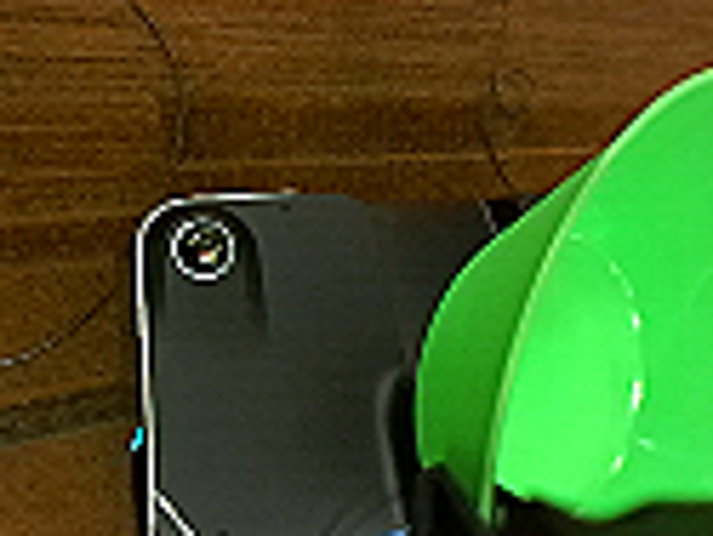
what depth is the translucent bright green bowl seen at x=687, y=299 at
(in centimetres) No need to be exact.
In this image, the depth of the translucent bright green bowl seen at x=687, y=299 is roughly 19cm.
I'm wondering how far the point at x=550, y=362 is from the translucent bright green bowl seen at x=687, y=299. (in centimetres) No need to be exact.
Measured point to point, the translucent bright green bowl seen at x=687, y=299 and the point at x=550, y=362 are 6cm apart.
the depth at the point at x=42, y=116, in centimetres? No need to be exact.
The range from the camera to the point at x=42, y=116 is 72cm.
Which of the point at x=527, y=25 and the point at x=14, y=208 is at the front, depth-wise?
For the point at x=527, y=25 versus the point at x=14, y=208, closer to the camera is the point at x=14, y=208.
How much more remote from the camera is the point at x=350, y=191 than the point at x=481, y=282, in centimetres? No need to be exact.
The difference in camera distance, the point at x=350, y=191 minus the point at x=481, y=282, is 71cm.
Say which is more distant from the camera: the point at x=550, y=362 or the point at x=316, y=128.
Looking at the point at x=550, y=362 and the point at x=316, y=128, the one further back is the point at x=316, y=128.
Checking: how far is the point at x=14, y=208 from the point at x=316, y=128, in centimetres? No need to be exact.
A string stretched from the point at x=14, y=208 to the point at x=316, y=128 would measure 45cm.
